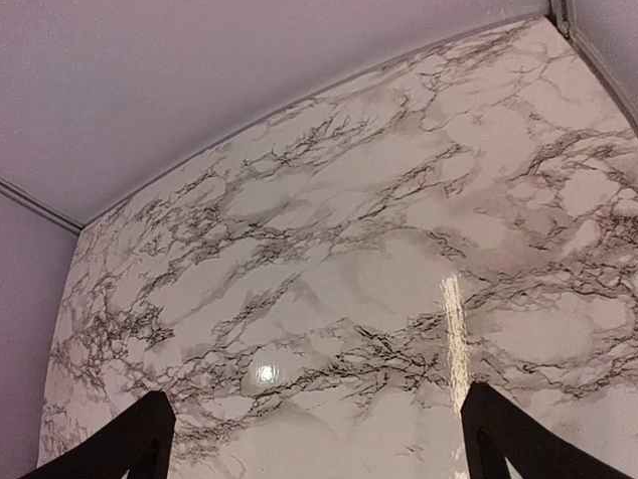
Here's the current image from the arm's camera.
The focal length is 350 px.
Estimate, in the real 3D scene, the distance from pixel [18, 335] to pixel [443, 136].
100.3 centimetres.

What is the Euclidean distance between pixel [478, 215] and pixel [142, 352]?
46.1 centimetres.

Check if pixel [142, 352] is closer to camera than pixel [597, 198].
No.

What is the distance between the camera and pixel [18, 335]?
62.8 centimetres.

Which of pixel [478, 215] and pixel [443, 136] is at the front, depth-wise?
Pixel [478, 215].

